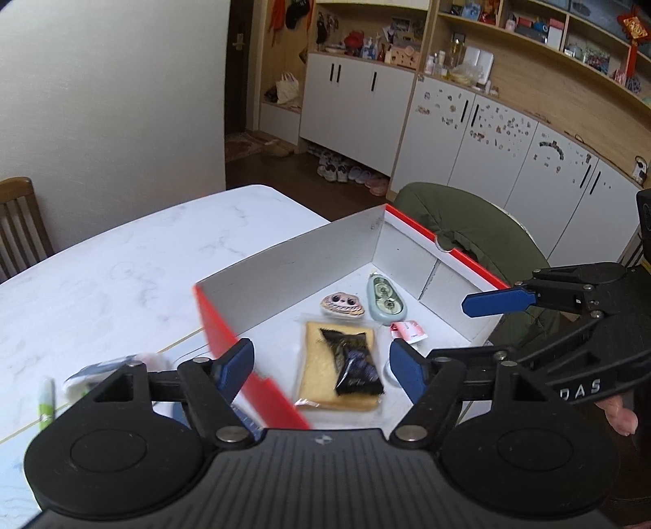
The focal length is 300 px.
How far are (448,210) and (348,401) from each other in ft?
1.719

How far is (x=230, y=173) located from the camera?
2.241 metres

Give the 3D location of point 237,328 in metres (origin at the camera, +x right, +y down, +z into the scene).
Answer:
(-0.096, 0.064, 0.331)

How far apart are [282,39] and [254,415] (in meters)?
3.050

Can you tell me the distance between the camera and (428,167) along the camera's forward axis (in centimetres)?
181.8

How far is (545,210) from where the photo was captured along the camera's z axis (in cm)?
137.3

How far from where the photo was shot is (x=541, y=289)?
17.1 cm

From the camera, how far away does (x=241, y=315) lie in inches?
12.78

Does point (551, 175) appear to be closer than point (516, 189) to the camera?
Yes

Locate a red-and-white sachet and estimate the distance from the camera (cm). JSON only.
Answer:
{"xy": [409, 330], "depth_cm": 34.8}

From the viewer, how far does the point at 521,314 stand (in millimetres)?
513

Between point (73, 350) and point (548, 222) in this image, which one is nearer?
point (73, 350)

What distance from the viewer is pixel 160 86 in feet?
2.798

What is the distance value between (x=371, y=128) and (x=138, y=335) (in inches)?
81.35

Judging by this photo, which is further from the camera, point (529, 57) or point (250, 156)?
point (250, 156)

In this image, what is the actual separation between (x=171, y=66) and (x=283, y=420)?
1.193m

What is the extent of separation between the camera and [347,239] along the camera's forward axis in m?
0.389

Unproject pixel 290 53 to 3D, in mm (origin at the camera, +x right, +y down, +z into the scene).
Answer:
(-295, -1994, 2268)
